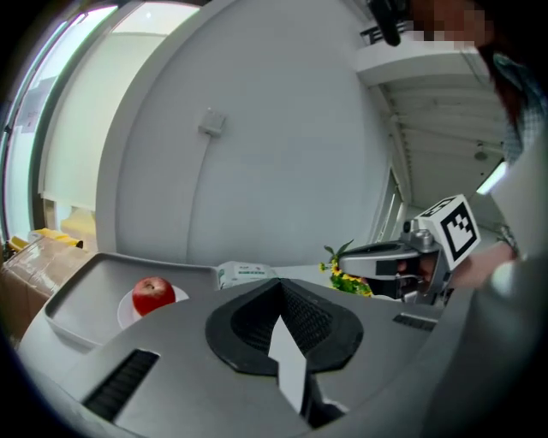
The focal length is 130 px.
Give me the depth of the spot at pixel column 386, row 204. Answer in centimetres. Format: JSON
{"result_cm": 229.1}

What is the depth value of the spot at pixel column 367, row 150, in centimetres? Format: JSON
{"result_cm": 97.2}

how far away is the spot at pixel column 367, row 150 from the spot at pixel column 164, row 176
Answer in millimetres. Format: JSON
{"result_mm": 1458}

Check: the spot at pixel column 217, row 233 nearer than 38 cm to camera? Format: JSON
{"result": false}

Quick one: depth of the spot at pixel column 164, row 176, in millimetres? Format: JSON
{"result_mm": 350}

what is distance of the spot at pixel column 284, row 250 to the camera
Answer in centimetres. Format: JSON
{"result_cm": 71.5}

